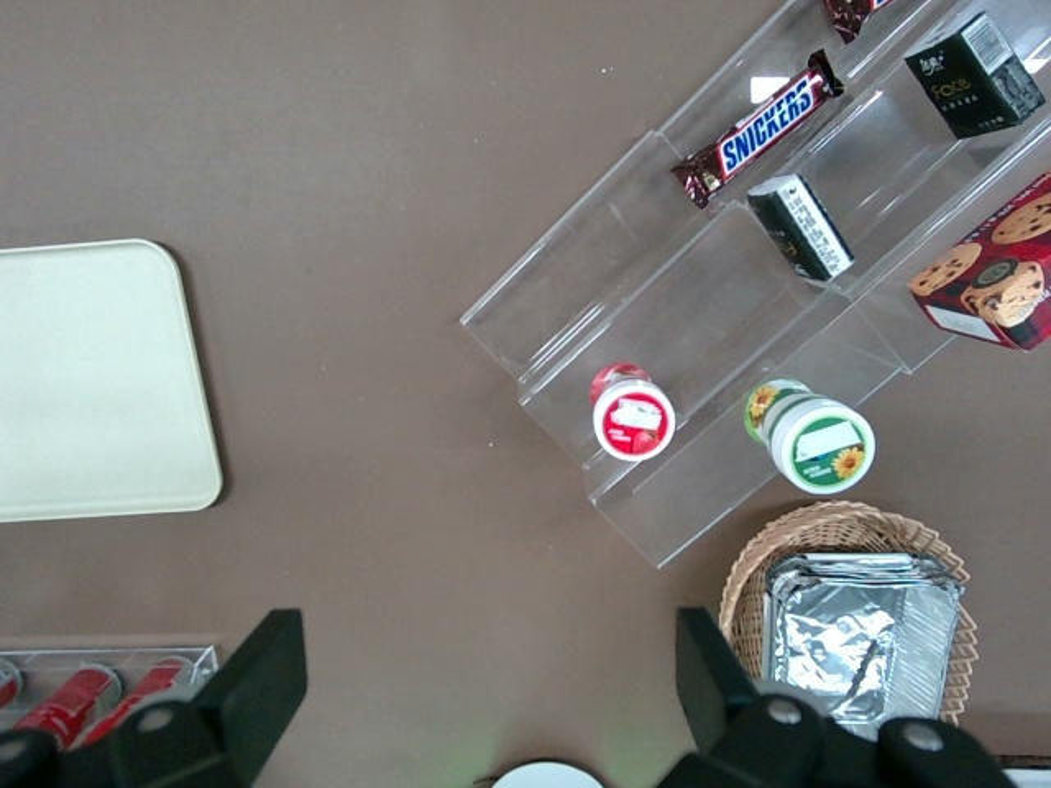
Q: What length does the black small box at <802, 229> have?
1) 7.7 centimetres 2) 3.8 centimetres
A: 1
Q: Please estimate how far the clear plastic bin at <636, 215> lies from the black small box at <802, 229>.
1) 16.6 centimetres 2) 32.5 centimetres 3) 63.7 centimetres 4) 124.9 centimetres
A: 1
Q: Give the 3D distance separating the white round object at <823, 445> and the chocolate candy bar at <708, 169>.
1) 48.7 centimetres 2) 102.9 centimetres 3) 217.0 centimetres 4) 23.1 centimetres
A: 4
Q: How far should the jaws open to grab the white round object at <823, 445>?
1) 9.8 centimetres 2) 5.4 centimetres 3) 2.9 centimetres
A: 2
